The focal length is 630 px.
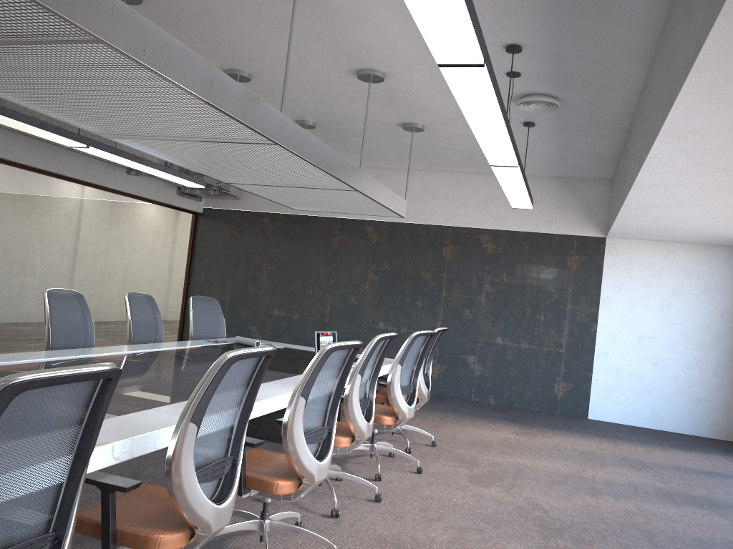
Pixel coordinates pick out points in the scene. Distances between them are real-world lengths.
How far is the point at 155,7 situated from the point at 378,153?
4.47m

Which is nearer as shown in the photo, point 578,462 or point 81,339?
point 81,339

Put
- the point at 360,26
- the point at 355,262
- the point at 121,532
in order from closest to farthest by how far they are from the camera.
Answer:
1. the point at 121,532
2. the point at 360,26
3. the point at 355,262

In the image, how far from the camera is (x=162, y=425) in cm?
270

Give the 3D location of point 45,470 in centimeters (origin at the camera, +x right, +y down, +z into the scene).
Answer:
(-85, 52, 169)

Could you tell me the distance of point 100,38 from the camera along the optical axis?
2512mm

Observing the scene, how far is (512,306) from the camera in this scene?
9208mm

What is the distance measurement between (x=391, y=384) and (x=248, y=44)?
3.03m

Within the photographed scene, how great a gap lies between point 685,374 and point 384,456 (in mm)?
5042

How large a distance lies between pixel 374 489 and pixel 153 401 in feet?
5.88

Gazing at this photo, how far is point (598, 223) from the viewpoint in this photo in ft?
29.3

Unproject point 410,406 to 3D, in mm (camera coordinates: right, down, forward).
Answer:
(352, 1055, 5071)

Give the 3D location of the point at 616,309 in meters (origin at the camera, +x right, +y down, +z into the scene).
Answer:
(3.46, 0.49, 8.78)

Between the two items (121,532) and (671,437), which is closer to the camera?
(121,532)

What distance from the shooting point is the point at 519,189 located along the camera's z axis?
553 cm

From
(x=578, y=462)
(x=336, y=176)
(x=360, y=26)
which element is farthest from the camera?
(x=578, y=462)

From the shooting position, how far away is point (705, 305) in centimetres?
846

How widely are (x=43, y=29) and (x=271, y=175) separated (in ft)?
9.64

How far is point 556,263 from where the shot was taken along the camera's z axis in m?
9.06

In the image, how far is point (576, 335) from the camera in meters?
8.92

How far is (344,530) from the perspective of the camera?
375cm

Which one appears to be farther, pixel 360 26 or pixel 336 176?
pixel 336 176

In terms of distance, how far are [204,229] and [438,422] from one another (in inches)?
220
